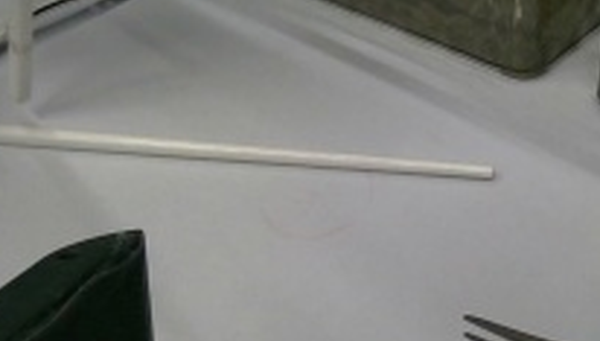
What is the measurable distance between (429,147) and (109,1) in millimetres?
231

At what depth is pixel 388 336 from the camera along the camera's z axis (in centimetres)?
17.3

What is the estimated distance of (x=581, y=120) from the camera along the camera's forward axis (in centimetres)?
21.7

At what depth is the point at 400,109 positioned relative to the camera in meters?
0.246

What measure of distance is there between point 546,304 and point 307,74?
0.151 meters

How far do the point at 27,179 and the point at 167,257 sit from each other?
86mm

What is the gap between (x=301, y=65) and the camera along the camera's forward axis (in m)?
0.285

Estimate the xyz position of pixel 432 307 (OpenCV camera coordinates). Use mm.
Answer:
(38, 39, 176)

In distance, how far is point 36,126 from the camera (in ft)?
0.954

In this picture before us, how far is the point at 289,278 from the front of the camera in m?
0.197

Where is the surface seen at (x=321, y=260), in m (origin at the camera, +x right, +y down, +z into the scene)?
(0.007, 0.029, 0.199)

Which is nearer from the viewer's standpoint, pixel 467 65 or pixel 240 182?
pixel 240 182

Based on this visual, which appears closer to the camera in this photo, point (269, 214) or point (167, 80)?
point (269, 214)

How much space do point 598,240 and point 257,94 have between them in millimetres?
153

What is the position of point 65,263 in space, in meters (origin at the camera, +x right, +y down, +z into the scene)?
(-0.027, 0.011, 0.077)

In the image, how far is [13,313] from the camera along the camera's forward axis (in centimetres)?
6.6

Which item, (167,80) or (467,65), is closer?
(467,65)

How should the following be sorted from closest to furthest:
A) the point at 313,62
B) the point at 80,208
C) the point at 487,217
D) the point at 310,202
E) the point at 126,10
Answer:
the point at 487,217, the point at 310,202, the point at 80,208, the point at 313,62, the point at 126,10

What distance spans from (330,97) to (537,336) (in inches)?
5.31

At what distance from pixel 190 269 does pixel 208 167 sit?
0.050m

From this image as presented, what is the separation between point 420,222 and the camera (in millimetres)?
201

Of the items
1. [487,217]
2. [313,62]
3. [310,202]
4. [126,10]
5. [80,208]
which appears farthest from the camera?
[126,10]

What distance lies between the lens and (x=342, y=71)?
0.274 m
